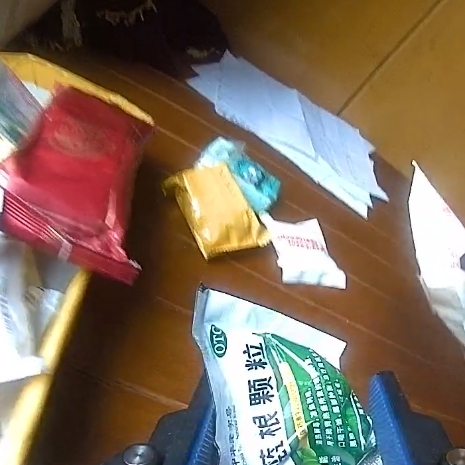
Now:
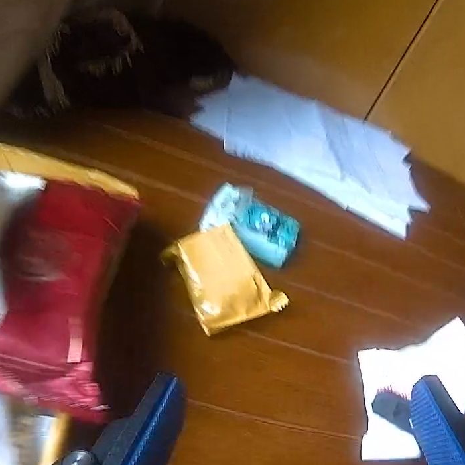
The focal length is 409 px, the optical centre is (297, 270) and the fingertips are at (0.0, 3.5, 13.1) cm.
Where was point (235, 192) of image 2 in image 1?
[228, 144]
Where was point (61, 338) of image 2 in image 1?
[99, 204]
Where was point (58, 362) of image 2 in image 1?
[94, 223]
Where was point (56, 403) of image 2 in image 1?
[85, 259]
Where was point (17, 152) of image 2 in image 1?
[46, 64]
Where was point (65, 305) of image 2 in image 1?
[100, 180]
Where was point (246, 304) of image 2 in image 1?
[238, 234]
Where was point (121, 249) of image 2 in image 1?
[139, 159]
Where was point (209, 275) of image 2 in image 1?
[208, 205]
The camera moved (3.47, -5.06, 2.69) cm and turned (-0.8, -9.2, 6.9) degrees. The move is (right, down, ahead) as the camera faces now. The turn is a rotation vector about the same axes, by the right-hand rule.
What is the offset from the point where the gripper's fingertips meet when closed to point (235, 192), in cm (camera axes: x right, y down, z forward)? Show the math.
Same point in image 1: (228, 144)
Lens distortion: too large to triangulate
Depth by eye ≈ 34.7 cm
Right of the camera ≈ -5.4 cm
Down from the camera ≈ -6.8 cm
Offset = (right, down, depth) − fingertips = (-5.4, -6.8, 34.7) − (0.0, 3.5, 13.1) = (-5.4, -10.3, 21.6) cm
Between the fingers? no
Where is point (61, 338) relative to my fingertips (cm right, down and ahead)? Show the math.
Same point in image 1: (99, 204)
Lens distortion: too large to triangulate
Depth by eye ≈ 15.0 cm
Right of the camera ≈ -10.0 cm
Down from the camera ≈ 2.9 cm
Offset = (right, down, depth) − fingertips = (-10.0, 2.9, 15.0) − (0.0, 3.5, 13.1) = (-10.0, -0.6, 1.9) cm
Between the fingers? no
